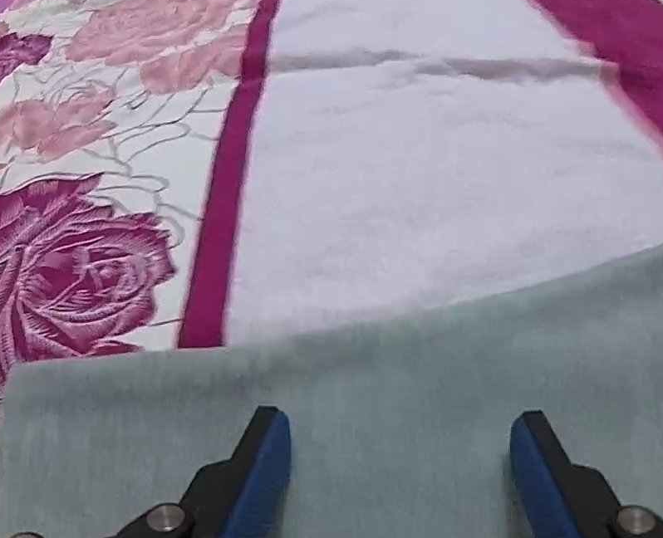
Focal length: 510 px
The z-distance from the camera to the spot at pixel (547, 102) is 9 in.
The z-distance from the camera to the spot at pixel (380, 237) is 7 in.
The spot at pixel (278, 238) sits 7 in from the camera.
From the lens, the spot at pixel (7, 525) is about 4 in away.
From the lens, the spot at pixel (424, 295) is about 6 in away.
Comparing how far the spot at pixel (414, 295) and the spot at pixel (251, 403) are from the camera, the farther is the spot at pixel (414, 295).
